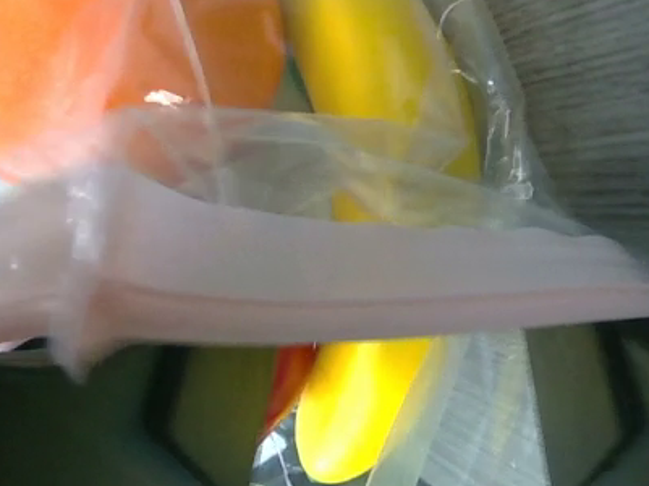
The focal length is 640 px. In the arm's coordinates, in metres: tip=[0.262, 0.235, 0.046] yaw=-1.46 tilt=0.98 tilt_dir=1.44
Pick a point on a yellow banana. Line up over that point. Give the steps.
Yellow banana: at (368, 59)
Spot straight below the gripper: (504, 185)
Gap right in the image: about -0.014 m
Gap up in the image: about 0.040 m
Image right, in the arm's axes = (cos(yaw), sin(yaw)) = (cos(-1.46), sin(-1.46)) = (0.111, -0.994)
Image up, in the arm's axes = (-sin(yaw), cos(yaw)) = (0.994, 0.111)
Move = gap right * image right + gap up * image up = -0.014 * (0.111, -0.994) + 0.040 * (0.994, 0.111) = (0.038, 0.018) m
New position = tip + move = (0.262, 0.235) + (0.038, 0.018) = (0.300, 0.253) m
Length of the move = sqrt(0.038^2 + 0.018^2) = 0.042 m
Lined up before the move (within 0.02 m)? 0.042 >= 0.02, so no
